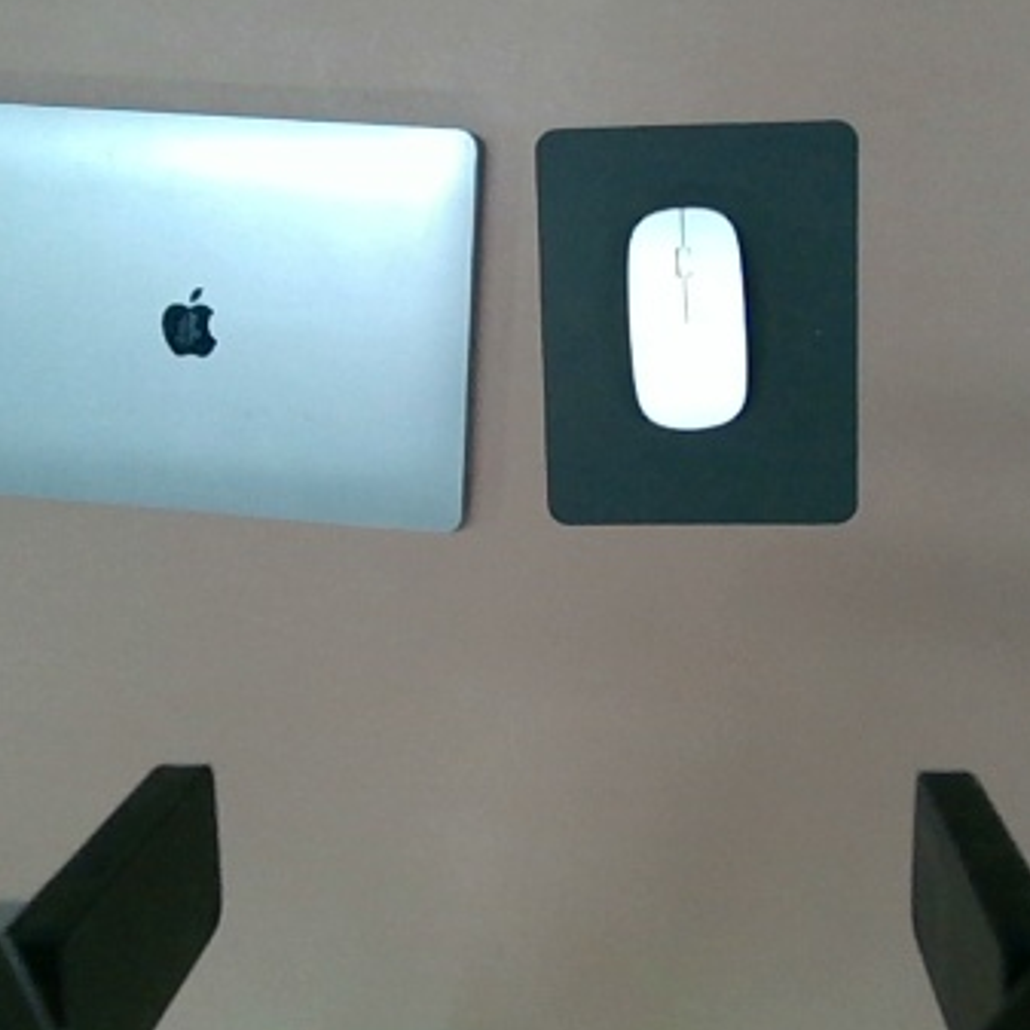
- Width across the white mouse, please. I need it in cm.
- 5.7 centimeters.
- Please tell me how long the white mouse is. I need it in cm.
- 11.1 centimeters.
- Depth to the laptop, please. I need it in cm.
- 62.7 centimeters.
